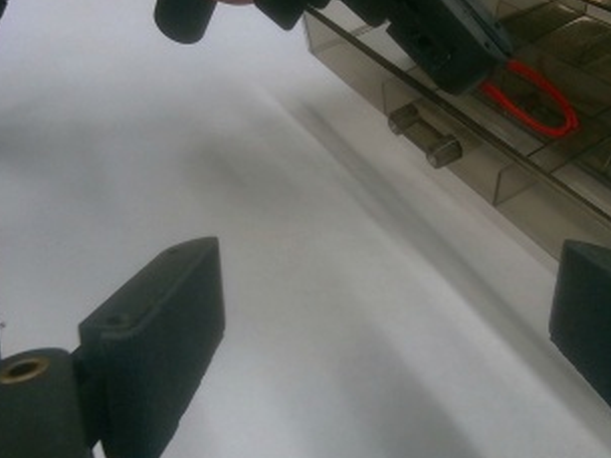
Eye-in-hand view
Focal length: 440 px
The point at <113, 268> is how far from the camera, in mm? 206 mm
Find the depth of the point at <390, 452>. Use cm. 13.8 cm
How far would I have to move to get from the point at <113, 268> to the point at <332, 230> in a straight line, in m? 0.100 m
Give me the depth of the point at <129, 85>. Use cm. 30.8 cm
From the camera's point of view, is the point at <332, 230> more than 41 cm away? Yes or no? no
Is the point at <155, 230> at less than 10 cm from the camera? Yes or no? no
